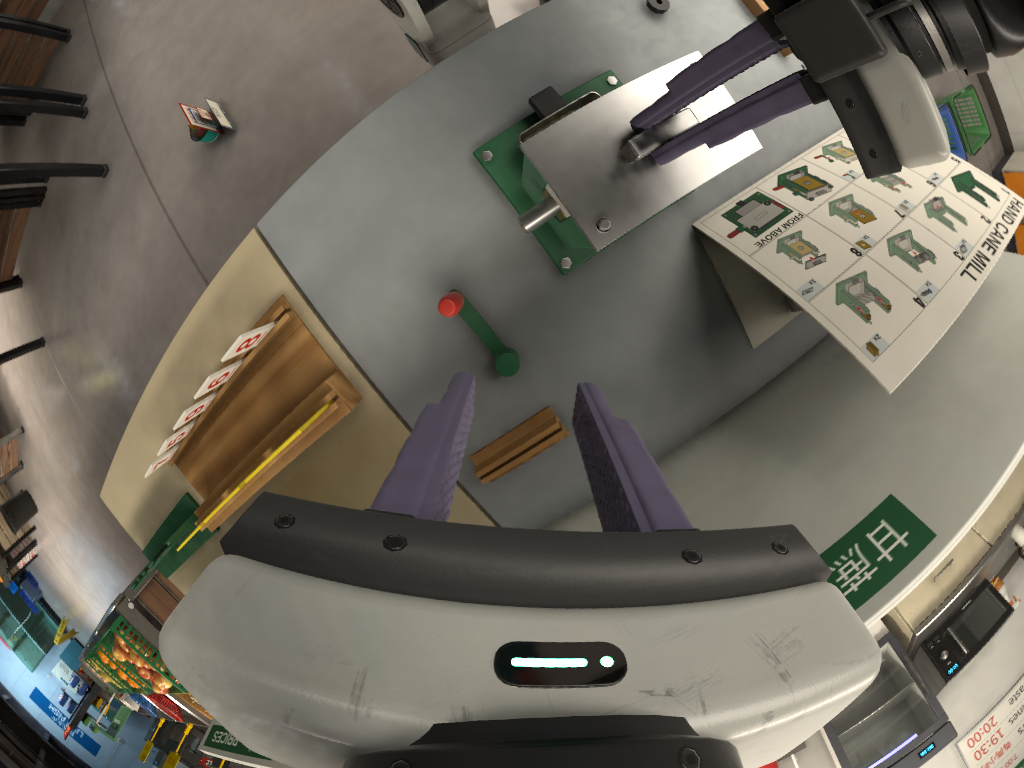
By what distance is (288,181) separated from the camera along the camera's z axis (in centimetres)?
108.7

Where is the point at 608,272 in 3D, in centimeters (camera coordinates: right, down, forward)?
(11.5, -13.3, 45.0)

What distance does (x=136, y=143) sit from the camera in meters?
0.960

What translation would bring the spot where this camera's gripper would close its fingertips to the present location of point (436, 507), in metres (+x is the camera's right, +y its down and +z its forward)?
(-0.027, 0.025, -0.107)

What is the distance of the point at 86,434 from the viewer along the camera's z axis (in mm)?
1464

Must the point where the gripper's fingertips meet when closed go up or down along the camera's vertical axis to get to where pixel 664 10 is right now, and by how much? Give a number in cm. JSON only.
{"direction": "up", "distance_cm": 47.8}

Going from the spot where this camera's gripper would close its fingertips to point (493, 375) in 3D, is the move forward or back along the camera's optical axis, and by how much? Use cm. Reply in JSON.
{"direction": "forward", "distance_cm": 28.6}

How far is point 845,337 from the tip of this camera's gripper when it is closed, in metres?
0.293

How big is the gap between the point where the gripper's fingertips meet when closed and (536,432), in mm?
295

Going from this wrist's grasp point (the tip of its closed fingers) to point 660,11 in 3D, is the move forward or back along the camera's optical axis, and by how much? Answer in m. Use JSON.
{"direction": "forward", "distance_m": 0.109}

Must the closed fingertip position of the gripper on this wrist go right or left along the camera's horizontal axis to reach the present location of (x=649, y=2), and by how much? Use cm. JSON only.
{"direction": "right", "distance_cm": 16.6}

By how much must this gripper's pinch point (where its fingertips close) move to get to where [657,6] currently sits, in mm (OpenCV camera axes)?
(176, -481, 104)

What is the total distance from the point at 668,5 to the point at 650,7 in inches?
0.97

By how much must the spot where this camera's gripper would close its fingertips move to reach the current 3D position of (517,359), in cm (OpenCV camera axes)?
(0.0, -3.6, 25.2)

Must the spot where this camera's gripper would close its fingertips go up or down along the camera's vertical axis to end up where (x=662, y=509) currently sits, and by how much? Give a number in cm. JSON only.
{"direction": "down", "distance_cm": 2.7}

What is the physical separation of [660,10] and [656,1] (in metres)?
0.019

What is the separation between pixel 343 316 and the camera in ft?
1.539

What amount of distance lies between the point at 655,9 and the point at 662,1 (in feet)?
0.060

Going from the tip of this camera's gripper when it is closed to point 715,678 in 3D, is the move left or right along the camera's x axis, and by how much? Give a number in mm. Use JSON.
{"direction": "right", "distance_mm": 23}

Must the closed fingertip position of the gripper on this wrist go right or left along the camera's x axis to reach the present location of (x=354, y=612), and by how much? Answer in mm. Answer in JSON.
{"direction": "left", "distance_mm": 31}
